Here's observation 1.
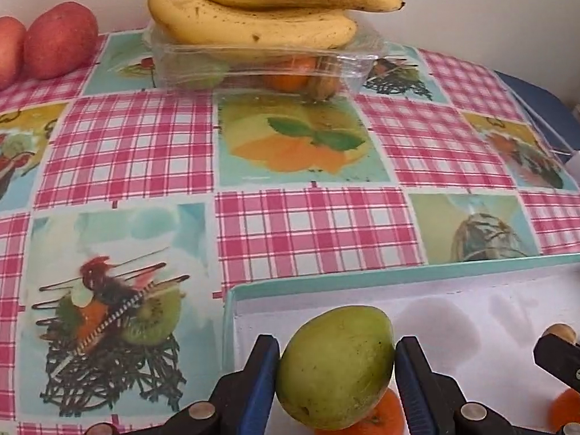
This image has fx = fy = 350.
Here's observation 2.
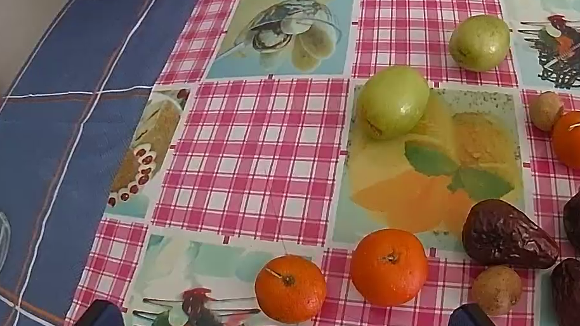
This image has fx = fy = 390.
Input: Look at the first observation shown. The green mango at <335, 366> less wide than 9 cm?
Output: Yes.
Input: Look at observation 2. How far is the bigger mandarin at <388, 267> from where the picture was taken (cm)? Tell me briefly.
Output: About 17.3 cm.
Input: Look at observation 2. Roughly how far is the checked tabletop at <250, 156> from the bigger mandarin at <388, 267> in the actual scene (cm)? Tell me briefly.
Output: 12.8 cm or so.
